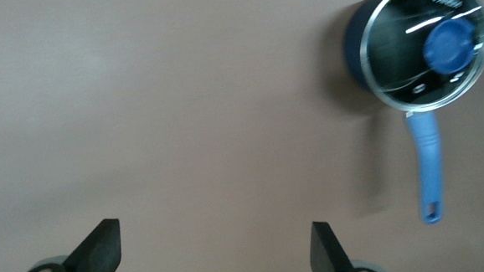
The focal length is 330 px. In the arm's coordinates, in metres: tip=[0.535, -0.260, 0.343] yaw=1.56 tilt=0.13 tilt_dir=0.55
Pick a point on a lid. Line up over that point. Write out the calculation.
Lid: at (440, 28)
Going straight down, the gripper lands at: (214, 113)
Gap right in the picture ≈ 0.265 m
Gap up in the picture ≈ 0.118 m
Picture right, in the arm's axes = (cos(yaw), sin(yaw)) = (cos(1.56), sin(1.56)) = (0.011, 1.000)
Picture up, in the arm's axes = (-sin(yaw), cos(yaw)) = (-1.000, 0.011)
Move = gap right * picture right + gap up * picture up = 0.265 * (0.011, 1.000) + 0.118 * (-1.000, 0.011) = (-0.115, 0.266) m
Goal = tip + move = (0.535, -0.260) + (-0.115, 0.266) = (0.420, 0.006) m
Length of the move = sqrt((-0.115)^2 + 0.266^2) = 0.290 m
Lined up to begin with (within 0.02 m)? 0.290 >= 0.02, so no
